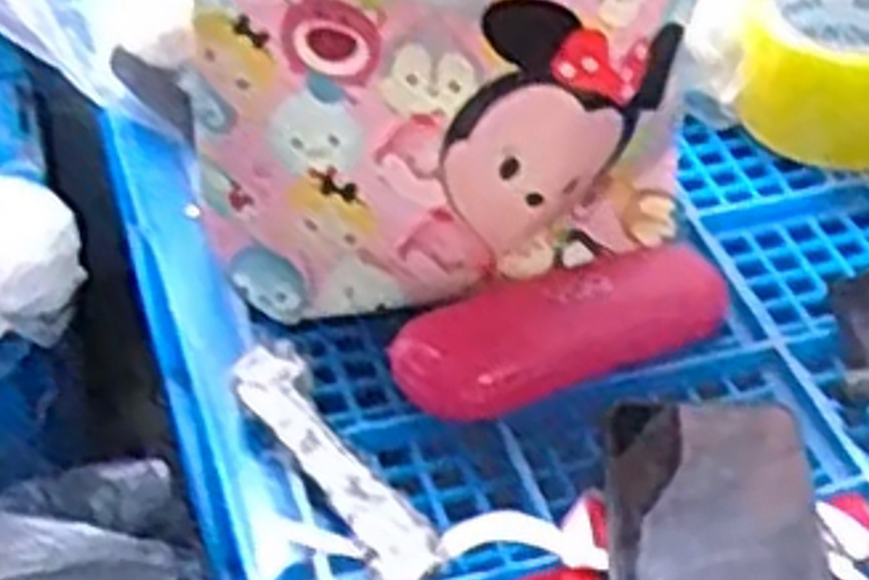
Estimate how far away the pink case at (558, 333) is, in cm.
62.7
